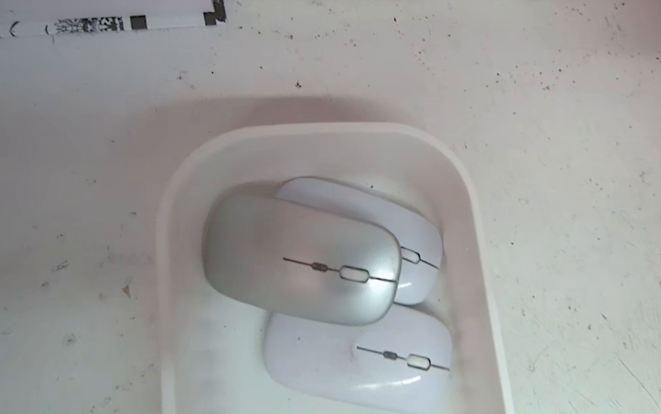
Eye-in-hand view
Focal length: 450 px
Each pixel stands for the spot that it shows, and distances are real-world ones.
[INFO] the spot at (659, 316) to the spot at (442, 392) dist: 18.7 centimetres.
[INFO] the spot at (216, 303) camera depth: 28.9 centimetres.
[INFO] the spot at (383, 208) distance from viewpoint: 28.4 centimetres.
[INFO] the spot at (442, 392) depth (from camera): 26.2 centimetres.
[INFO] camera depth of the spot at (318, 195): 28.9 centimetres.
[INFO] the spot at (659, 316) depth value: 29.3 centimetres.
